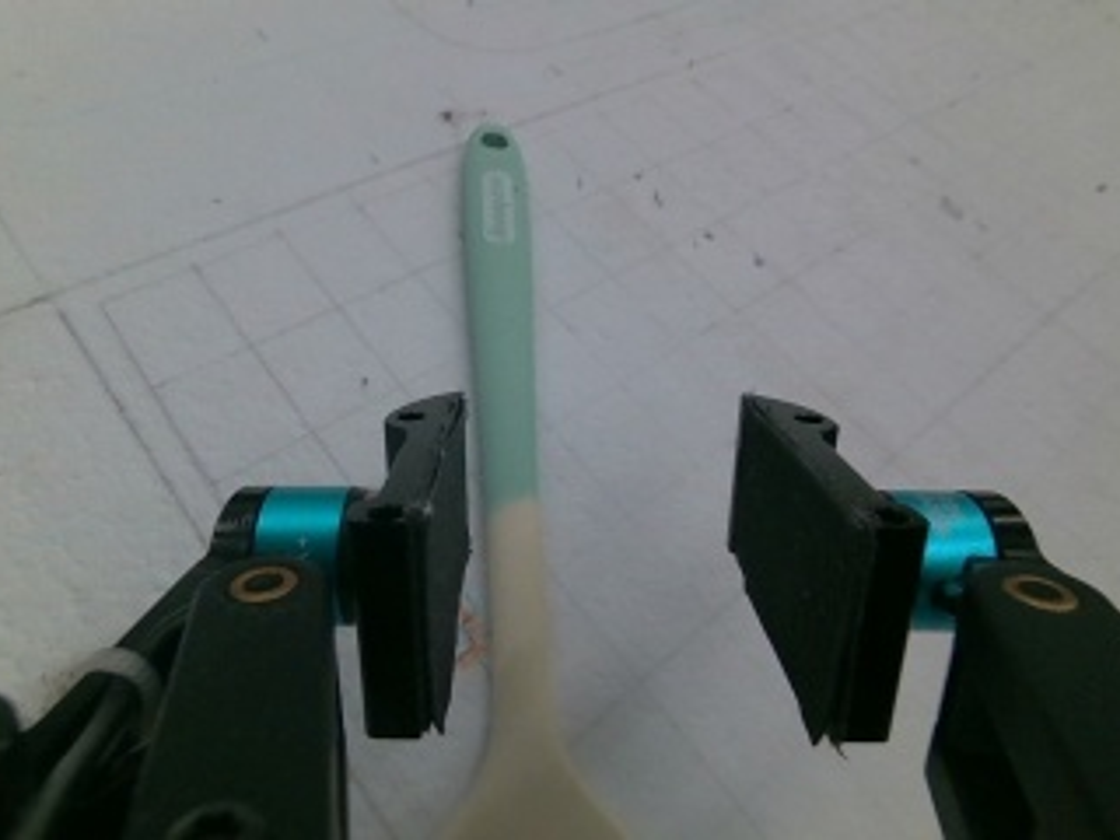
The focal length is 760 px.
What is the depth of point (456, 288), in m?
0.170
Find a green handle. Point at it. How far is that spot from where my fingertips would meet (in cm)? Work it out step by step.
Where the fingertips would meet: pixel (593, 470), depth: about 11.4 cm
Green handle: pixel (495, 183), depth: about 18.8 cm
Ahead = object depth - fingertip depth = 18.8 - 11.4 = 7.4 cm
Right of the fingertips: about -1.8 cm
Down from the fingertips: about -6.6 cm
Total distance = sqrt(ahead^2 + right^2 + down^2) = sqrt(7.4^2 + (-1.8)^2 + (-6.6)^2) = 10.1 cm
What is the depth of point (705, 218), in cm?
19.8
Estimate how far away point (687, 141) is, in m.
0.215
